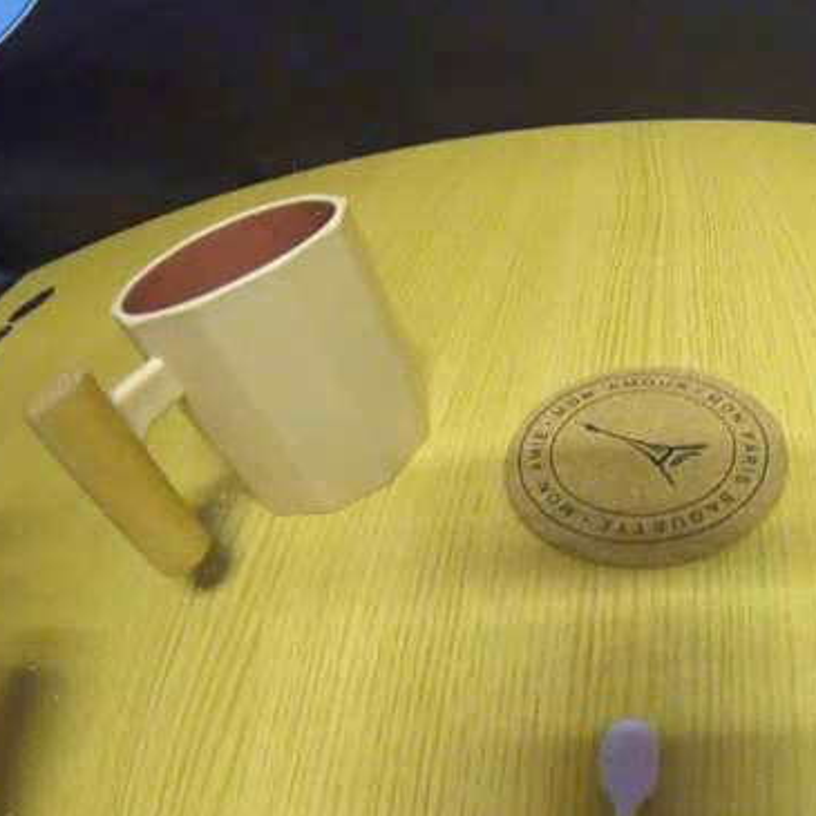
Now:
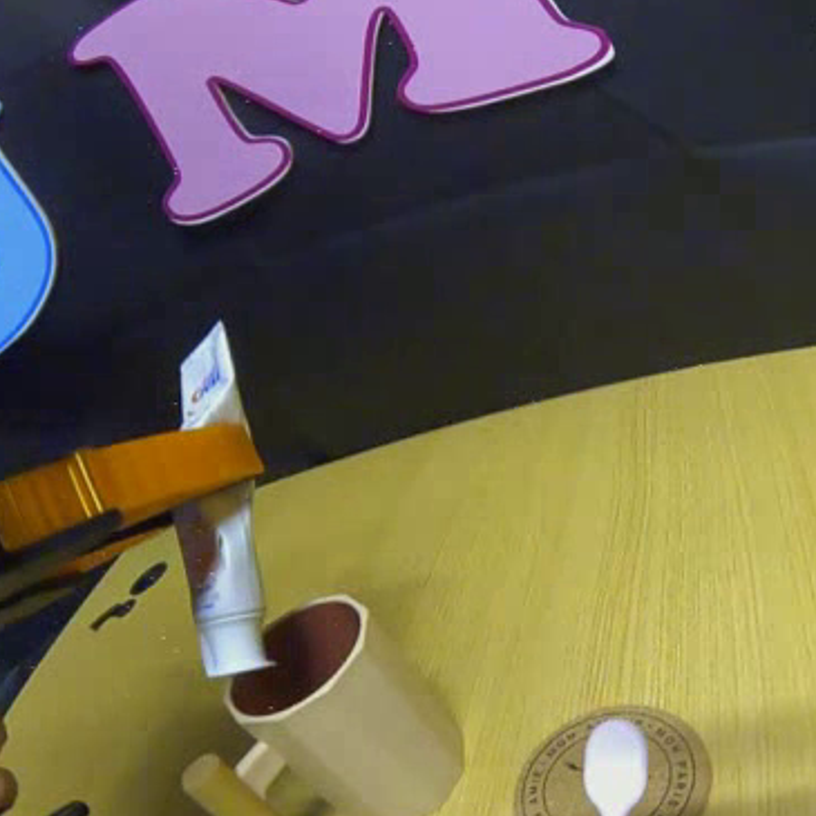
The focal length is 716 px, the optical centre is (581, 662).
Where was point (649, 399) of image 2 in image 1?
[660, 136]
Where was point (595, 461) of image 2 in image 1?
[598, 174]
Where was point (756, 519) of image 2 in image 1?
[800, 236]
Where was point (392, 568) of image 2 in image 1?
hidden
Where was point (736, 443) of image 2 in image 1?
[768, 178]
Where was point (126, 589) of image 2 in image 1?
[7, 315]
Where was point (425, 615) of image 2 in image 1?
[380, 295]
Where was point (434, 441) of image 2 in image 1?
[398, 159]
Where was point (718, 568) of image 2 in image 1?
[761, 268]
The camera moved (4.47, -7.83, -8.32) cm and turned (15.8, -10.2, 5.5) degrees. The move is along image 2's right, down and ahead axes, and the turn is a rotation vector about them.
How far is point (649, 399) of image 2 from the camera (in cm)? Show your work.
In image 1: (660, 136)
Lens distortion: too large to triangulate
Depth ≈ 58.6 cm
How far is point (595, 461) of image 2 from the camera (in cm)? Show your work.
In image 1: (598, 174)
Lens distortion: too large to triangulate
Depth ≈ 53.7 cm
